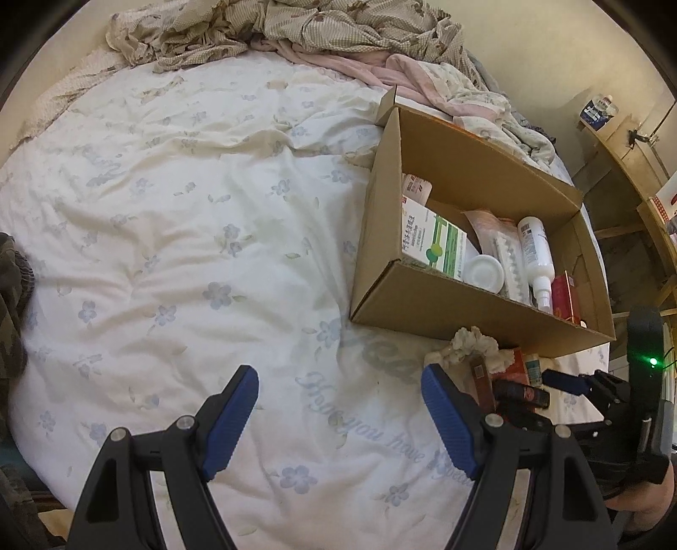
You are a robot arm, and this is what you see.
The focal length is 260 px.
[INFO] the white flowered quilt at (x=169, y=253) camera depth: 198 mm
[INFO] straight-line distance pixel (x=152, y=186) to the white flowered quilt at (x=169, y=253): 108 mm
[INFO] Euclidean pixel (x=538, y=141)–pixel (x=415, y=313): 638 mm
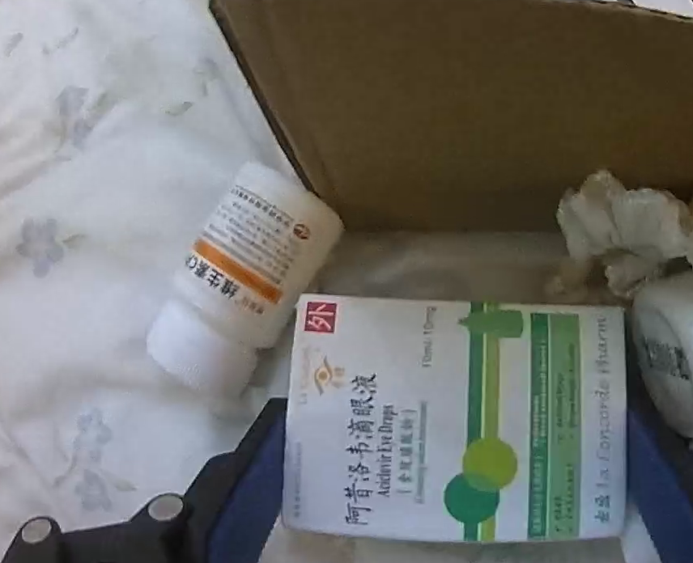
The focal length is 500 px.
[INFO] pixel (x=652, y=167) camera depth: 85 mm
[INFO] straight-line distance the cardboard box at (x=537, y=105) to pixel (x=618, y=459): 78 mm
[INFO] Euclidean pixel (x=116, y=328)–pixel (x=429, y=510): 105 mm
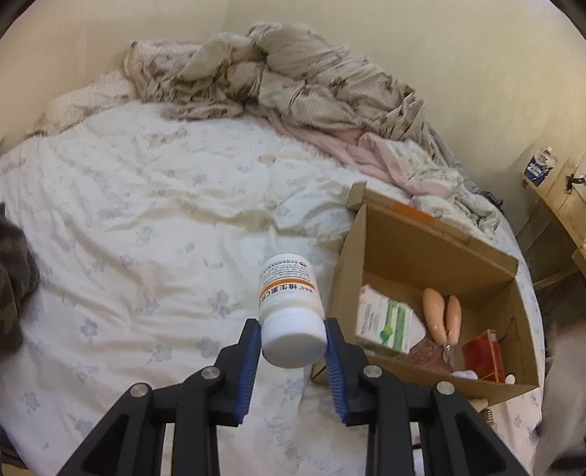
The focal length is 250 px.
[INFO] the white bottle at (x=290, y=311) camera depth: 104 mm
[INFO] straight-line distance the white bottle at (x=290, y=311) to pixel (x=297, y=248): 233 mm
[INFO] Euclidean pixel (x=340, y=168)–pixel (x=260, y=138): 224 mm
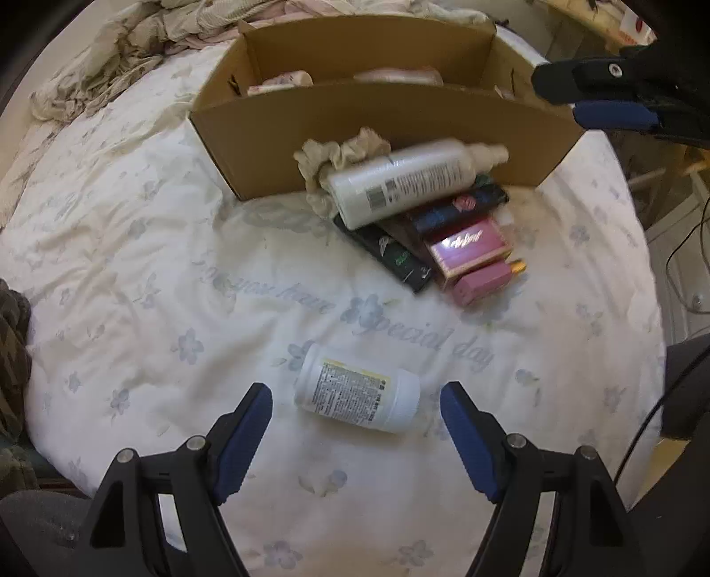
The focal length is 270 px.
[INFO] pixel (x=516, y=161) camera depth: 173 mm
[INFO] straight-line distance pixel (x=516, y=161) to the bed at (x=133, y=275): 333 mm
[INFO] Euclidean pixel (x=562, y=444)–pixel (x=168, y=509): 276 mm
